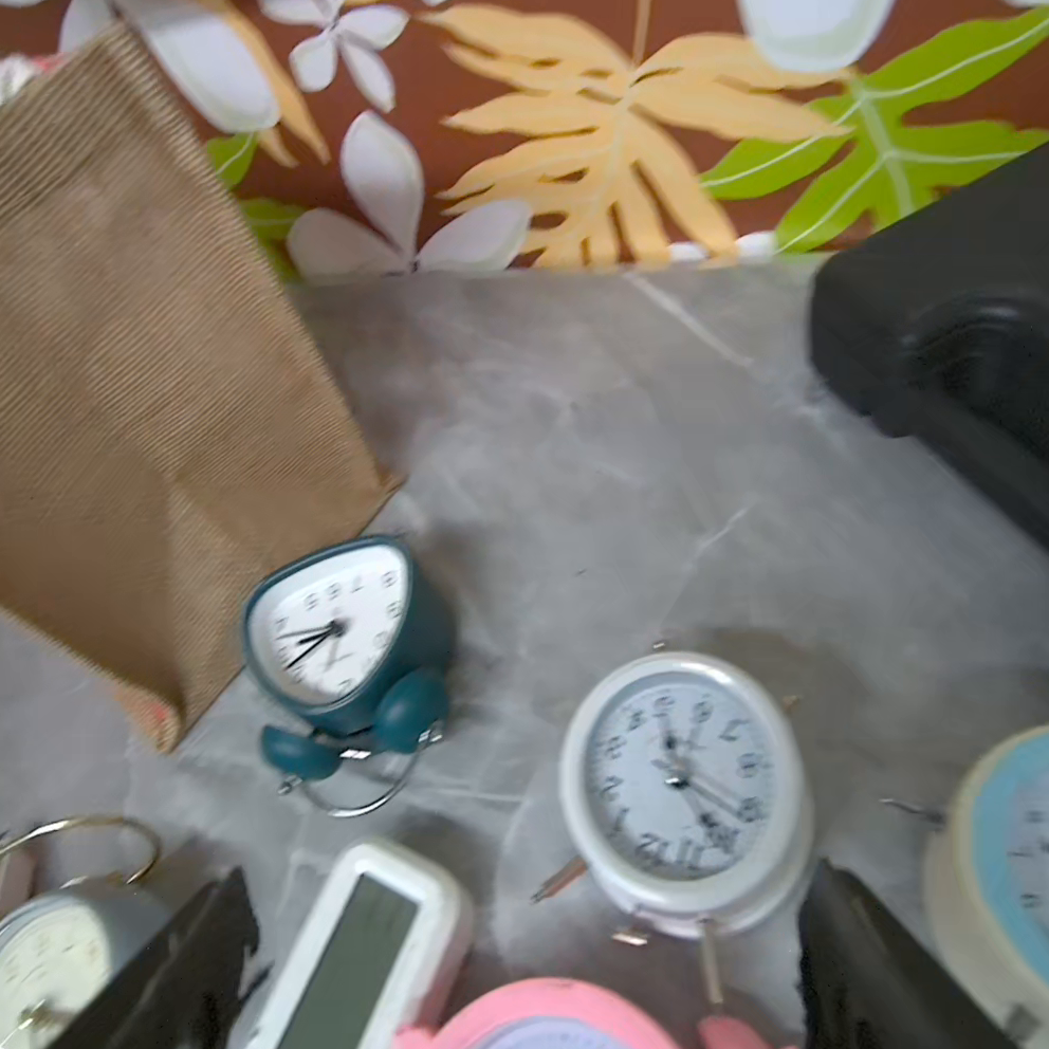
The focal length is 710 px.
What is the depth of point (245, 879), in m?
0.308
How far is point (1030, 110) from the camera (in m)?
0.375
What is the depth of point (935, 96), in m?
0.384
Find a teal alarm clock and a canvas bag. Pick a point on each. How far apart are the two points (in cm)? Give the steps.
Teal alarm clock: at (346, 620), depth: about 32.6 cm
Canvas bag: at (7, 347), depth: about 26.2 cm
Offset in the image plane: about 15.1 cm
Depth offset = 32.6 - 26.2 = 6.4 cm
Straight-line distance = sqrt(offset in the image plane^2 + depth offset^2) = sqrt(15.1^2 + 6.4^2) = 16.4 cm
